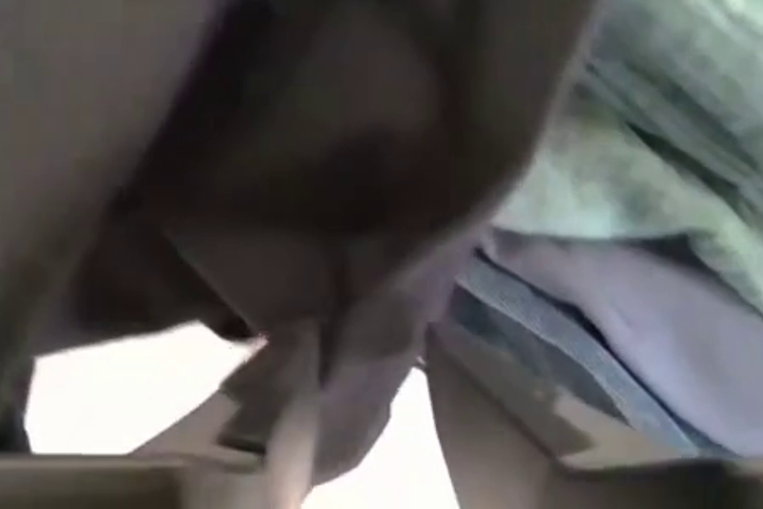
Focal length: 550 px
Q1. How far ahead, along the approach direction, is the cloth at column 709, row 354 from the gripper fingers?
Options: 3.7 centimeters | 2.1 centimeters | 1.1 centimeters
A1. 3.7 centimeters

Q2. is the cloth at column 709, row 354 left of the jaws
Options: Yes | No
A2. No

